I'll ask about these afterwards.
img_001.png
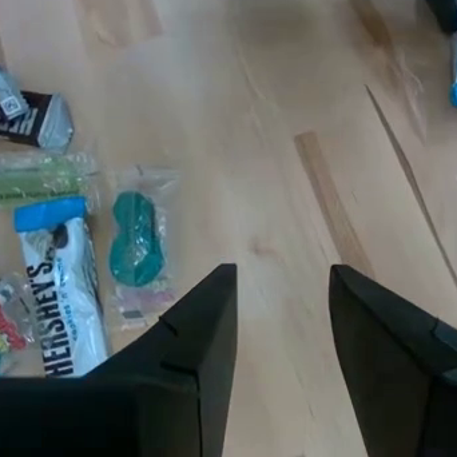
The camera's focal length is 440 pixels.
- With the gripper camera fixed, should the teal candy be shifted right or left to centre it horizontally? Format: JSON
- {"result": "right"}
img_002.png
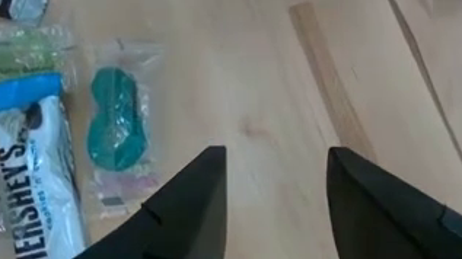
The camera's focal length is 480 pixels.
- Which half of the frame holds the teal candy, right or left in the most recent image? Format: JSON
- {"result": "left"}
